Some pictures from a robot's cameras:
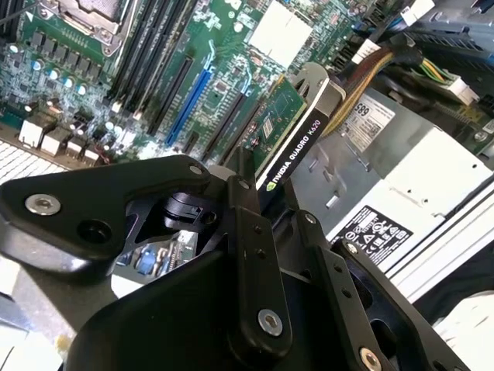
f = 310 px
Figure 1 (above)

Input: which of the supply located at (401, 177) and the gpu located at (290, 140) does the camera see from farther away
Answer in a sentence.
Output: Between the supply located at (401, 177) and the gpu located at (290, 140), the more distant from the lens is the supply.
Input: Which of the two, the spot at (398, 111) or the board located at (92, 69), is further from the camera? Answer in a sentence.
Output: Between the board located at (92, 69) and the spot at (398, 111), the one that lies farther from the camera is the board located at (92, 69).
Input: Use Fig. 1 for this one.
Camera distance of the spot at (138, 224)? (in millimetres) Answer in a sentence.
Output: From the lens, the spot at (138, 224) is about 94 mm away.
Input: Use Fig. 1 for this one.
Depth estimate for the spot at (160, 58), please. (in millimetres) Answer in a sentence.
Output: The spot at (160, 58) is at a depth of 288 mm.
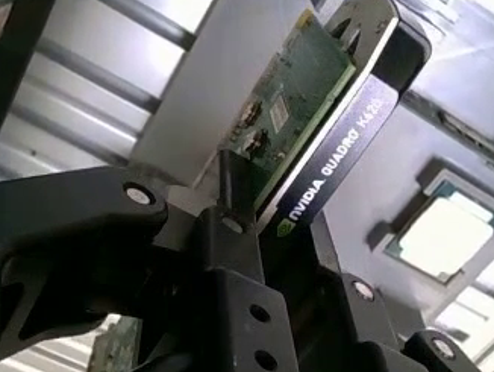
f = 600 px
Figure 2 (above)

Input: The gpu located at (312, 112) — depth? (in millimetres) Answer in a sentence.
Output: The photo places the gpu located at (312, 112) at a depth of 128 mm.
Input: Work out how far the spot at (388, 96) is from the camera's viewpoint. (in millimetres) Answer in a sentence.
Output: From the viewpoint of this photo, the spot at (388, 96) is 125 mm away.
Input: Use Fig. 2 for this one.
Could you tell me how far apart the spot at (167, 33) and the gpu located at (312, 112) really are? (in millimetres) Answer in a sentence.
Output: The distance separating the spot at (167, 33) and the gpu located at (312, 112) is roughly 192 mm.
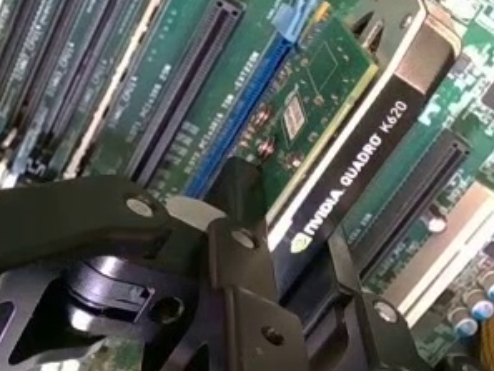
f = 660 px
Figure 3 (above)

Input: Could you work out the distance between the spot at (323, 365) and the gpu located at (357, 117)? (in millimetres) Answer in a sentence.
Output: Going straight from the spot at (323, 365) to the gpu located at (357, 117) covers 47 mm.
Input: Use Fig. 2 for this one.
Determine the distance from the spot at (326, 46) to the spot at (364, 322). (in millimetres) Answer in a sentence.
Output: Measured in 3D, the distance from the spot at (326, 46) to the spot at (364, 322) is 64 mm.
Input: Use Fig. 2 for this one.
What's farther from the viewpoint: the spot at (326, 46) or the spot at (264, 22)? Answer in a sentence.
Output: Comparing the spot at (264, 22) and the spot at (326, 46), the more distant object is the spot at (264, 22).
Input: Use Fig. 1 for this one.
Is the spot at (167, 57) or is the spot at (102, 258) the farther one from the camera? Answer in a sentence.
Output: Between the spot at (167, 57) and the spot at (102, 258), the greater distance from the camera belongs to the spot at (167, 57).
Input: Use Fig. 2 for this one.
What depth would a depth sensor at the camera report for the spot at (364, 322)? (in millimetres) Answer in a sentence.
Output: As far as I can tell, the spot at (364, 322) is 107 mm from the camera.
